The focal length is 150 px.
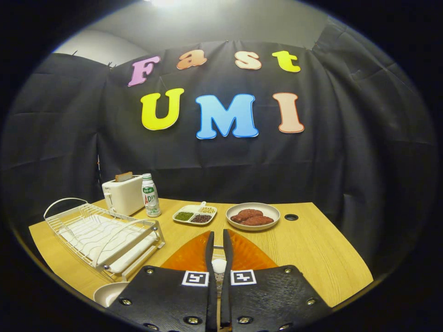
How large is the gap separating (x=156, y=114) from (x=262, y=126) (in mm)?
650

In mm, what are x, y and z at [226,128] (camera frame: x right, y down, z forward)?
(27, -237, 817)

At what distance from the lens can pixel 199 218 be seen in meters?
0.526

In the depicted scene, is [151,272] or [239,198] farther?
[239,198]

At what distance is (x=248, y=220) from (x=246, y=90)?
797mm

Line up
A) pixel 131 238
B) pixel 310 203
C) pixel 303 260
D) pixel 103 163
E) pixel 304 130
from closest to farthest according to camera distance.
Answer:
pixel 303 260, pixel 131 238, pixel 310 203, pixel 304 130, pixel 103 163

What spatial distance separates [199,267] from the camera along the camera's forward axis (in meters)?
0.075

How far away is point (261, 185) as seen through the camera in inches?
32.70

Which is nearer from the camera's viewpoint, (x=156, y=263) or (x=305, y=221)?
(x=156, y=263)

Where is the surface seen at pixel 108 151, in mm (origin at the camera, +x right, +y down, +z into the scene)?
(-811, -127, 865)

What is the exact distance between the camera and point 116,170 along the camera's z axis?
871 millimetres

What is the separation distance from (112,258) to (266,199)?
0.812 m

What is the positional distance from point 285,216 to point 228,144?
516 millimetres

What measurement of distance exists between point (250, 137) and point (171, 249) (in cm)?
71.7

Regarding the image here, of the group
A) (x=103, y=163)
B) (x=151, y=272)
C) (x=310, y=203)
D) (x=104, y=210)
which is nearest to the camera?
(x=151, y=272)

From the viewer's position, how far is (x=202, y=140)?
0.833m

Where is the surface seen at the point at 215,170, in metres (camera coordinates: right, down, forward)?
(-0.035, 0.025, 0.843)

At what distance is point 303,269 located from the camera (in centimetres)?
22.2

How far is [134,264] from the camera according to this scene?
0.762 feet

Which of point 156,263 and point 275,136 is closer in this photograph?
point 156,263

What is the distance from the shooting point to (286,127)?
78.9 cm

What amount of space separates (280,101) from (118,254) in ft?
3.370

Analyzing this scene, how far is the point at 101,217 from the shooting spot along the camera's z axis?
17.57 inches
